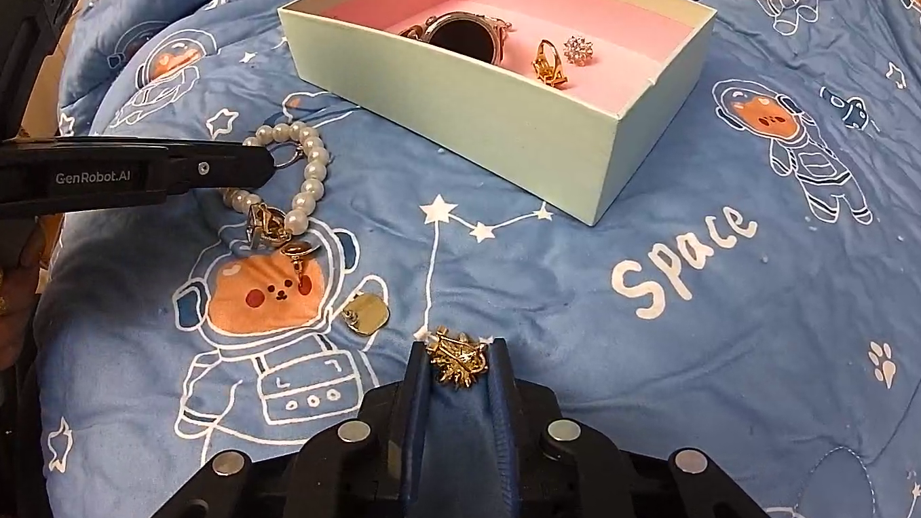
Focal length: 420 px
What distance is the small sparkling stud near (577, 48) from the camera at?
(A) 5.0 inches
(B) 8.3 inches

B

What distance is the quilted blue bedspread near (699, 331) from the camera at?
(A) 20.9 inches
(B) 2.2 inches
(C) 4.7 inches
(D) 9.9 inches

C

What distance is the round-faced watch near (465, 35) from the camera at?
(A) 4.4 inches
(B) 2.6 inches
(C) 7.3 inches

C

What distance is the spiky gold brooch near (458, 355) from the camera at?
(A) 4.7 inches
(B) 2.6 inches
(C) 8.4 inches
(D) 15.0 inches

A

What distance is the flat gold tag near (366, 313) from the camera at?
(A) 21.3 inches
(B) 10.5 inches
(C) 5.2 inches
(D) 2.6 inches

C

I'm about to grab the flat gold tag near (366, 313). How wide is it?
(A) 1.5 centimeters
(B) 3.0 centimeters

A

